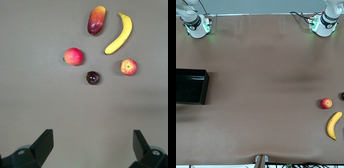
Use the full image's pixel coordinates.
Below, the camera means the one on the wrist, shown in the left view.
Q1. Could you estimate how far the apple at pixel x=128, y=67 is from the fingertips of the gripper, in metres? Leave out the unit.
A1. 0.433

